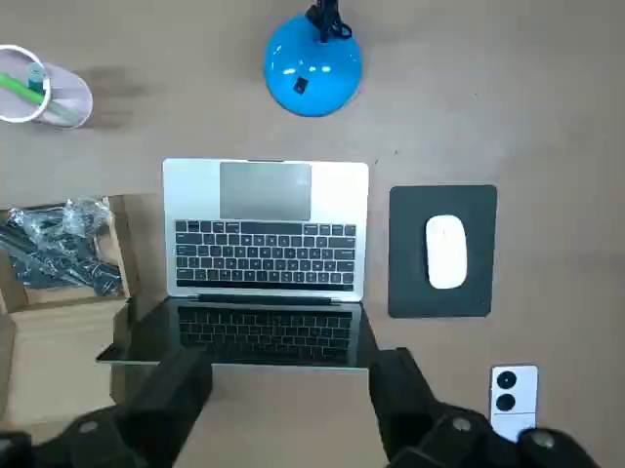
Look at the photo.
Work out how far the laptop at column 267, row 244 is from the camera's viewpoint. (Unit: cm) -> 57.5 centimeters
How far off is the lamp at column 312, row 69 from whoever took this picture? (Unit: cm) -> 53.7 centimeters
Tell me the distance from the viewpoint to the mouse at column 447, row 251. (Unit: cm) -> 55.6 centimeters
